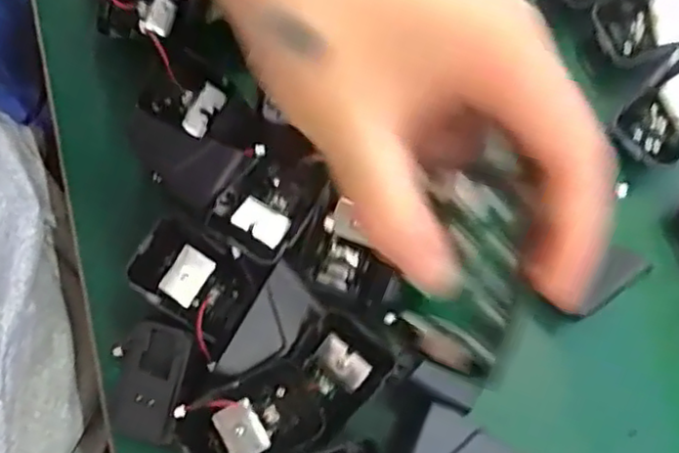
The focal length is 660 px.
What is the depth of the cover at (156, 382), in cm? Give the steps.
Opposite edges: (160, 321), (133, 440)
Real size ≈ 6.3 cm
Size in pixels = √((160 − 133)² + (440 − 321)²) = 122 px
Depth = focal length × real size / size in pixels = 660 × 6.3 / 122 = 34.1 cm
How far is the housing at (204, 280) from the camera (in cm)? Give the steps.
Opposite edges: (136, 249), (242, 316)
Real size ≈ 6.7 cm
Size in pixels = √((242 − 136)² + (316 − 249)²) = 125 px
Depth = focal length × real size / size in pixels = 660 × 6.7 / 125 = 35.4 cm
